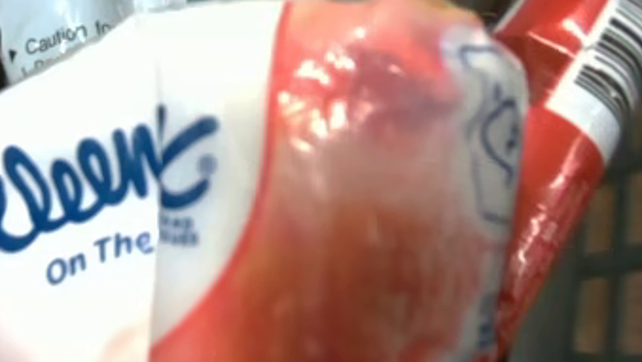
How far from the camera would you say the point at (x=639, y=306) is?
A. 20.5cm
B. 69.9cm
C. 37.8cm
D. 129.1cm
A.
The point at (x=635, y=302) to the point at (x=633, y=270), how far?
1.1cm.
Compute the norm of the vector from the point at (x=637, y=186) to the point at (x=639, y=306).
A. 19.2cm
B. 1.9cm
C. 4.1cm
D. 8.9cm
C.
What depth does the camera see the point at (x=637, y=186) at?
A. 22.1cm
B. 13.9cm
A.
